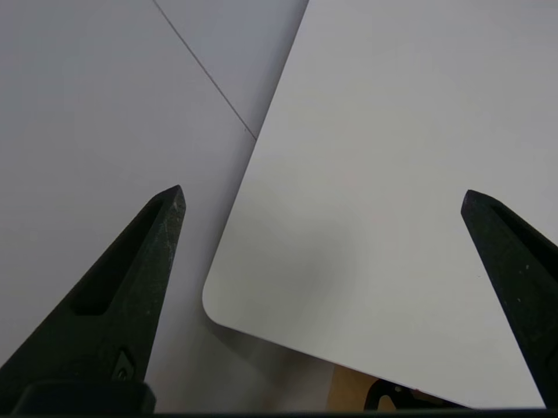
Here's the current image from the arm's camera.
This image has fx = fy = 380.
Operator: Checking: how far is the spot at x=85, y=119 from my camera right now in millimetres?
Robot: ~236mm
Operator: How far is the spot at x=487, y=67 located from the spot at x=115, y=143 in millimetres?
Robot: ~331mm
Operator: So is the spot at x=391, y=334 further from the camera than 490mm, would you say? Answer yes or no.
Robot: No
